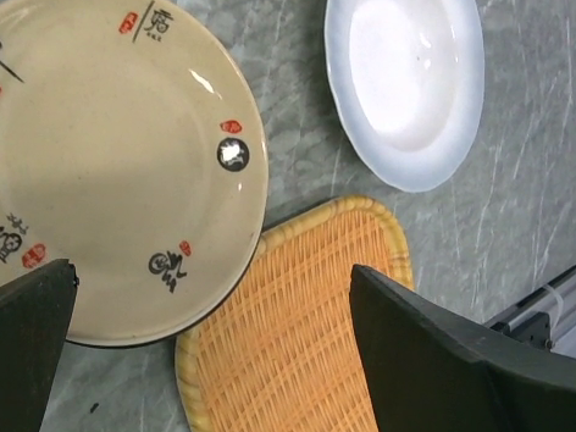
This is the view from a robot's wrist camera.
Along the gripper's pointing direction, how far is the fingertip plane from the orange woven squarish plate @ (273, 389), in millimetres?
Looks like 26 millimetres.

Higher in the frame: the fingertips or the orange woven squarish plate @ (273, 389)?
In the frame, the fingertips appear higher than the orange woven squarish plate @ (273, 389).

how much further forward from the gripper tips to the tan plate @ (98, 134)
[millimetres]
Around 81 millimetres forward.

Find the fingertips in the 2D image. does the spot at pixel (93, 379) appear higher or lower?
The spot at pixel (93, 379) is lower in the 2D image.

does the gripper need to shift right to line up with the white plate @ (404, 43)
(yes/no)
yes

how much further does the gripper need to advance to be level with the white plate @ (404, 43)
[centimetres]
I'd say 25.0 centimetres.

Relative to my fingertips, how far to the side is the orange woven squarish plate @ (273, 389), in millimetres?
My estimate is 33 millimetres right.

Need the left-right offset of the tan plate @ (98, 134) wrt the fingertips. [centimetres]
That's 5.4 centimetres left.

